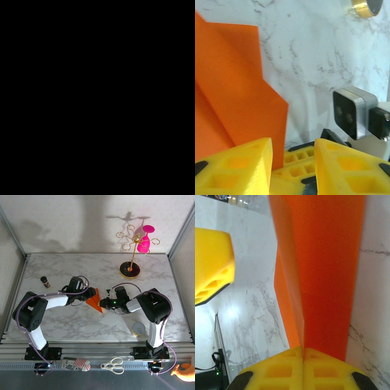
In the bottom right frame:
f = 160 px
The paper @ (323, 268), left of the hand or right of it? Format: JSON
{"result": "right"}
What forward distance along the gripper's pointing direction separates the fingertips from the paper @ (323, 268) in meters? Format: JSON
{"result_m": 0.012}
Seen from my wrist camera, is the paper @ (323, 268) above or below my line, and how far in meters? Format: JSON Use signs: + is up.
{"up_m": 0.049}
